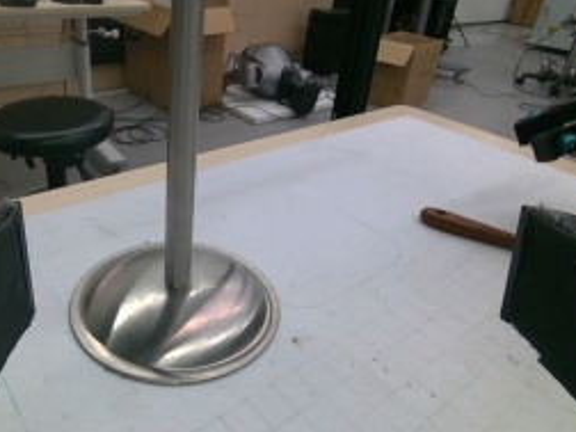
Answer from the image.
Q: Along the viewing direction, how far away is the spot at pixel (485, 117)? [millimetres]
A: I'd estimate 2973 millimetres.
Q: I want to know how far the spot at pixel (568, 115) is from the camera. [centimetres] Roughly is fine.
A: About 47 centimetres.
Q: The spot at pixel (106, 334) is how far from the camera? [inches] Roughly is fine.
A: Estimated at 12 inches.
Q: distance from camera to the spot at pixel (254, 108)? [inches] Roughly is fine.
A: 101 inches.
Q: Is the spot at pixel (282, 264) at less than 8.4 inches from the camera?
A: No
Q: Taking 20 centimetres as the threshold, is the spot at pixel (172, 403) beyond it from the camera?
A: Yes
